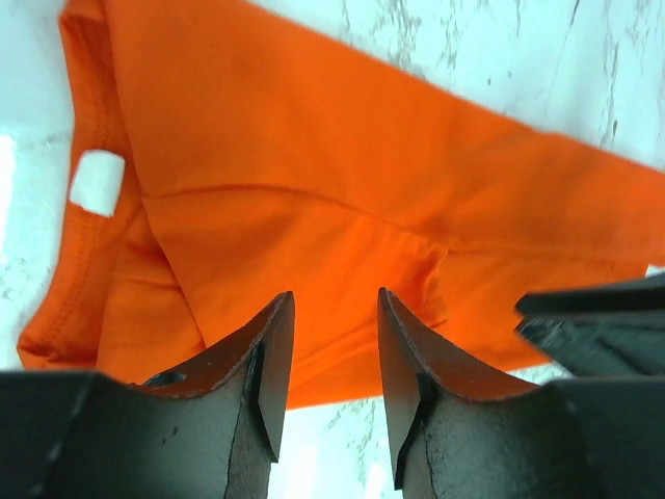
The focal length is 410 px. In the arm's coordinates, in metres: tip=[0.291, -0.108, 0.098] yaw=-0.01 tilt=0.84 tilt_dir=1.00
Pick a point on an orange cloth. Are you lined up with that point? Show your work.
Orange cloth: at (294, 163)
Spot straight below the gripper: (266, 265)
Gap right in the picture ~ 0.017 m
Gap up in the picture ~ 0.051 m
Picture right, in the arm's axes = (cos(yaw), sin(yaw)) = (cos(-0.01), sin(-0.01)) = (1.000, -0.010)
Picture up, in the arm's axes = (-sin(yaw), cos(yaw)) = (0.010, 1.000)
Move = gap right * picture right + gap up * picture up = 0.017 * (1.000, -0.010) + 0.051 * (0.010, 1.000) = (0.018, 0.051) m
Target = tip + move = (0.291, -0.108) + (0.018, 0.051) = (0.309, -0.057) m
Distance to move = sqrt(0.018**2 + 0.051**2) = 0.054 m
Lined up (within 0.02 m)? 0.054 >= 0.02, so no
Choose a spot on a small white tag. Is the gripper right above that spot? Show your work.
Small white tag: at (98, 177)
Spot straight below the gripper: (266, 265)
Gap right in the picture ~ -0.069 m
Gap up in the picture ~ 0.045 m
Picture right, in the arm's axes = (cos(yaw), sin(yaw)) = (cos(-0.01), sin(-0.01)) = (1.000, -0.010)
Picture up, in the arm's axes = (-sin(yaw), cos(yaw)) = (0.010, 1.000)
Move = gap right * picture right + gap up * picture up = -0.069 * (1.000, -0.010) + 0.045 * (0.010, 1.000) = (-0.069, 0.046) m
Target = tip + move = (0.291, -0.108) + (-0.069, 0.046) = (0.222, -0.062) m
Distance to move = sqrt((-0.069)**2 + 0.046**2) = 0.083 m
Lined up (within 0.02 m)? 0.083 >= 0.02, so no
